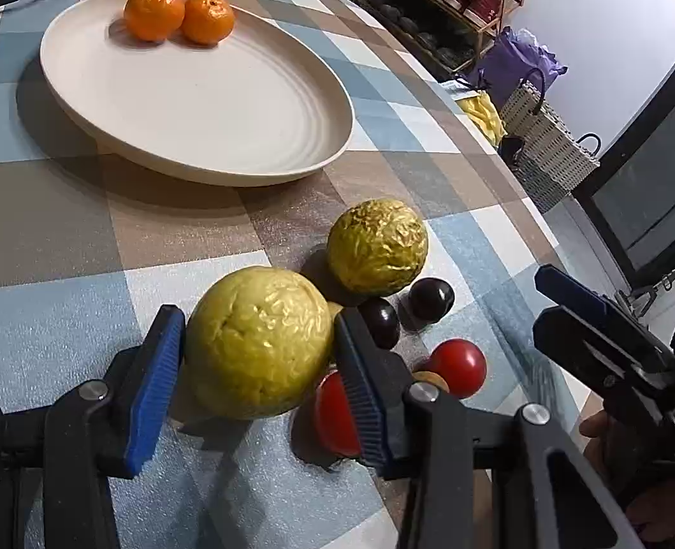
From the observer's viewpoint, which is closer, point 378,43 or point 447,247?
point 447,247

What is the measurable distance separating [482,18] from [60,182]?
1.58 meters

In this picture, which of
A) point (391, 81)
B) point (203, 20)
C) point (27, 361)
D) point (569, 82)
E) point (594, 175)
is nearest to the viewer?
point (27, 361)

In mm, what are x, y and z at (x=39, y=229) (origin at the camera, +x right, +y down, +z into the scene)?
(-116, -14, 121)

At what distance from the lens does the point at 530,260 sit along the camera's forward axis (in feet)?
1.07

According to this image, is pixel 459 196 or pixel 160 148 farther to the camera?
pixel 459 196

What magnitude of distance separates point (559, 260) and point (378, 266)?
30.2 centimetres

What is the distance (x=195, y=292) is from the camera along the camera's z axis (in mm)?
149

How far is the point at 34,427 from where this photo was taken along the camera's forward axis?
6.0 centimetres

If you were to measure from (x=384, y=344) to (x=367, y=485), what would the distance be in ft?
0.20

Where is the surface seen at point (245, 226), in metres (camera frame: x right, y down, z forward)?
(-0.043, -0.023, 0.180)

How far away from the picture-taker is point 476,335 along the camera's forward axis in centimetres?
23.0

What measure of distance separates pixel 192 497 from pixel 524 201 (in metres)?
0.41

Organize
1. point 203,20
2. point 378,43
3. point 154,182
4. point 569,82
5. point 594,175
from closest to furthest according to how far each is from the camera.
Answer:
1. point 154,182
2. point 203,20
3. point 378,43
4. point 569,82
5. point 594,175

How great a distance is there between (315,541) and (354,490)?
2.7 centimetres

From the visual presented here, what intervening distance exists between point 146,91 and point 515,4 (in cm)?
168.8

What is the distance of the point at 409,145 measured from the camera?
0.31 m

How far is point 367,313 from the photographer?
16.7cm

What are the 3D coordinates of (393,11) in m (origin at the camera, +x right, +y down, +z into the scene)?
(0.295, -1.100, 1.402)

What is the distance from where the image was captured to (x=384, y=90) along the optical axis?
0.35 m

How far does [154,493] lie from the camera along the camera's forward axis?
4.10 inches

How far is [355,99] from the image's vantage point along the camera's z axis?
311 mm
